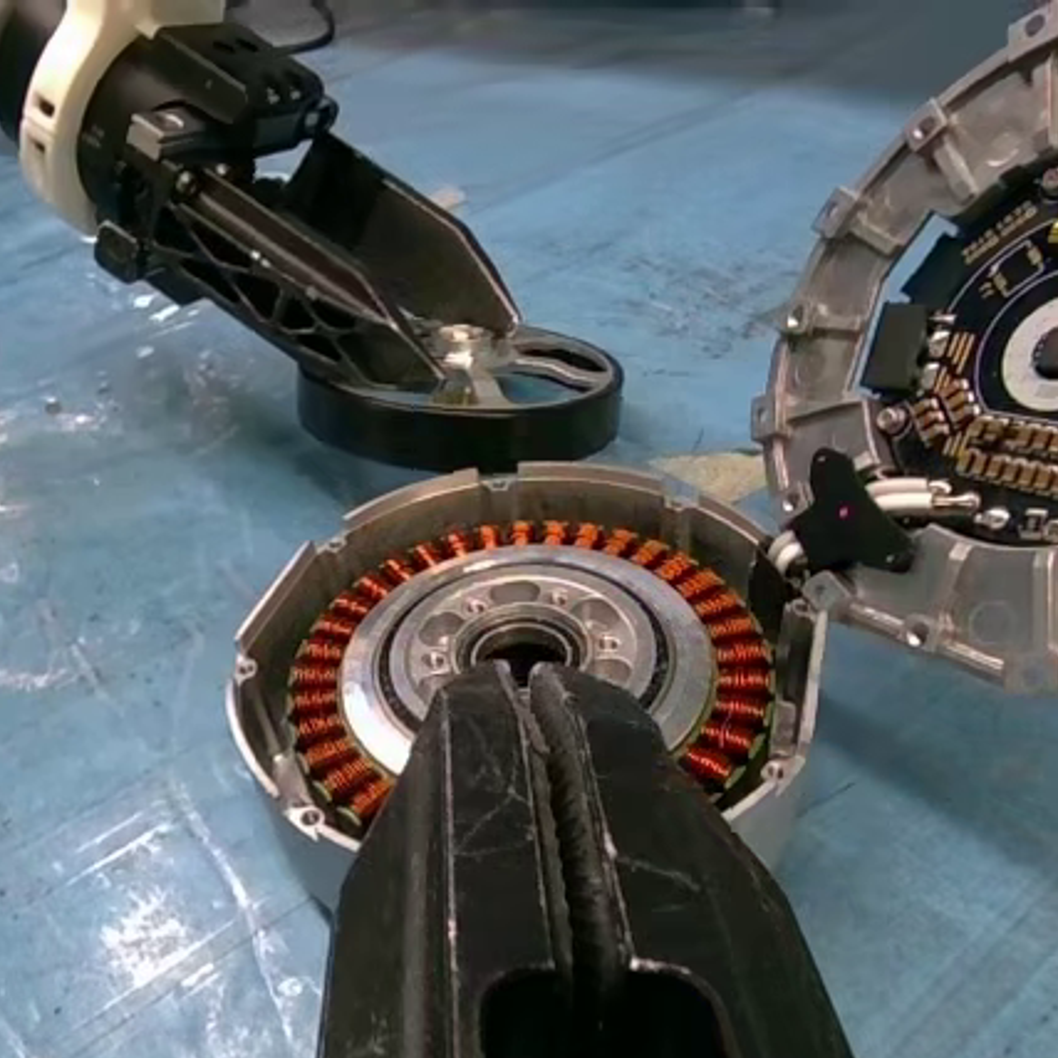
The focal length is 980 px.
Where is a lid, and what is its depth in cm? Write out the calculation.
Pixel: (1004, 407)
Edges: (979, 68), (979, 672)
Size in pixels = 672 - 68 = 604 px
True size: about 8.2 cm
Depth = focal length * true size / size in pixels = 980 * 8.2 / 604 = 13.3 cm
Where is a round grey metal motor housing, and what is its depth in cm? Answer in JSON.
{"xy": [576, 494], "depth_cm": 18.2}
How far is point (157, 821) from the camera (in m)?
0.178
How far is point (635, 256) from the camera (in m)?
0.350
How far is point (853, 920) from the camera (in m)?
0.144
